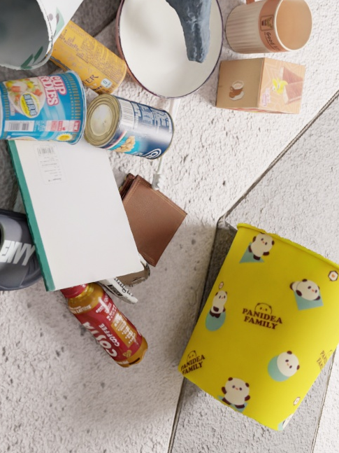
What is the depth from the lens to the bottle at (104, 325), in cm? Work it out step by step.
Opposite edges: (74, 286), (137, 362)
Actual span across the view ≈ 14.5 cm
Span in pixels = √((137 - 74)² + (362 - 286)²) = 99 px
Focal length ≈ 640 px
Distance = focal length × actual span / span in pixels = 640 × 14.5 / 99 = 93.7 cm
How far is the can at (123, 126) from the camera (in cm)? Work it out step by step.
Opposite edges: (85, 116), (172, 138)
Actual span across the view ≈ 12.5 cm
Span in pixels = √((172 - 85)² + (138 - 116)²) = 90 px
Distance = focal length × actual span / span in pixels = 640 × 12.5 / 90 = 88.9 cm
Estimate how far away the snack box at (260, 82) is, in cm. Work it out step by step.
Opposite edges: (218, 80), (303, 88)
Actual span across the view ≈ 13.5 cm
Span in pixels = √((303 - 218)² + (88 - 80)²) = 85 px
Distance = focal length × actual span / span in pixels = 640 × 13.5 / 85 = 101.6 cm
